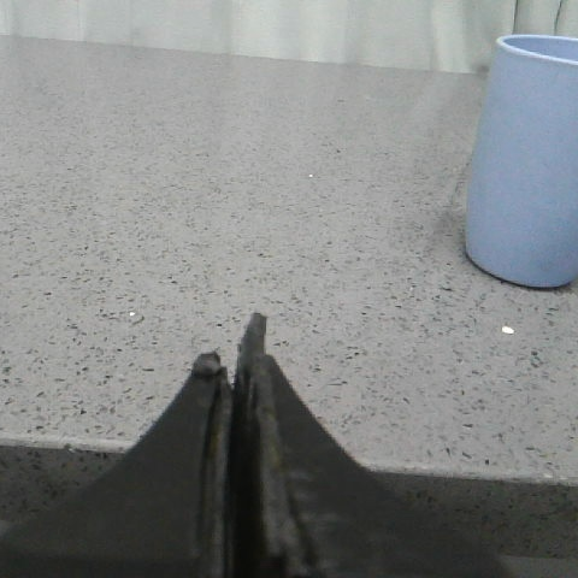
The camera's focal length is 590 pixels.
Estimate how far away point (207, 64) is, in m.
0.68
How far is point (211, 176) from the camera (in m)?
0.38
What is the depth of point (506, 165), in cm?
26.4
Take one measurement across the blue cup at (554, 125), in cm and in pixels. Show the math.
Actual span ~ 11.9 cm
Endpoints: (538, 285), (563, 37)
Span in pixels = sqrt((563 - 538)**2 + (285 - 37)**2) = 249 px
